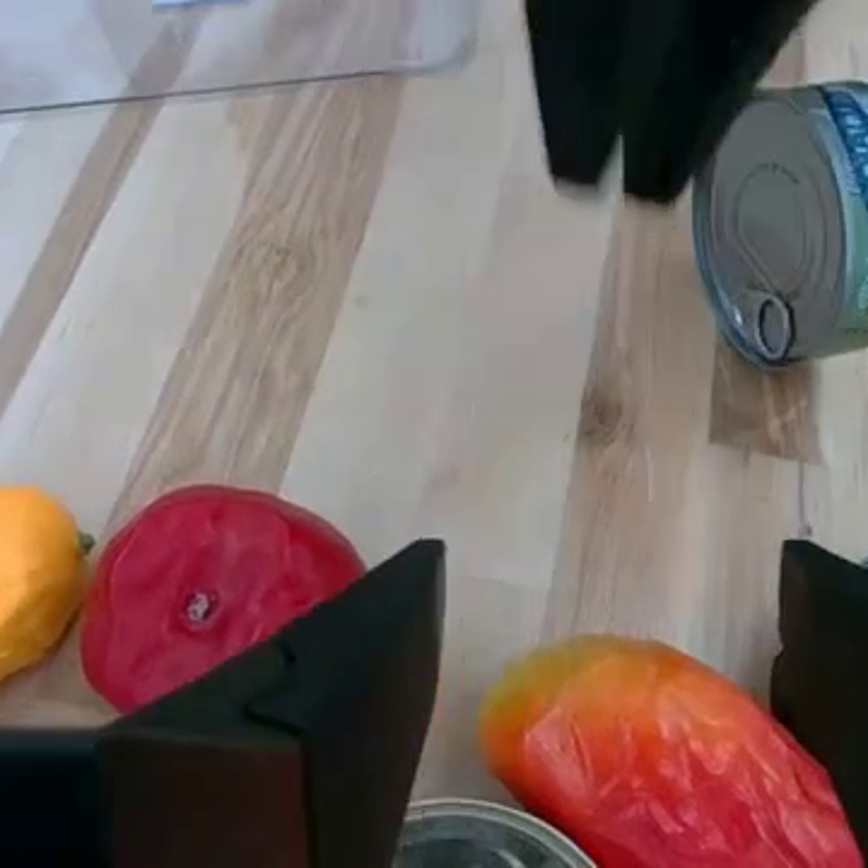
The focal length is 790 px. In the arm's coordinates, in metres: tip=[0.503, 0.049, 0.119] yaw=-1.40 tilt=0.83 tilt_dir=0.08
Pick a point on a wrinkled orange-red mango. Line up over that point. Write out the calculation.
Wrinkled orange-red mango: pixel (657, 753)
Going straight down, the gripper lands at: (551, 678)
Error right in the image ≈ 0.022 m
Error up in the image ≈ -0.017 m
Image right, in the arm's axes = (cos(yaw), sin(yaw)) = (cos(-1.40), sin(-1.40)) = (0.170, -0.985)
Image up, in the arm's axes = (-sin(yaw), cos(yaw)) = (0.985, 0.170)
Move = error right × image right + error up × image up = 0.022 × (0.170, -0.985) + (-0.017) × (0.985, 0.170) = (-0.013, -0.025) m
Target = tip + move = (0.503, 0.049) + (-0.013, -0.025) = (0.490, 0.024) m
Length of the move = √((-0.013)² + (-0.025)²) = 0.028 m
Already lined up (within 0.02 m)? 0.028 ≥ 0.02, so no
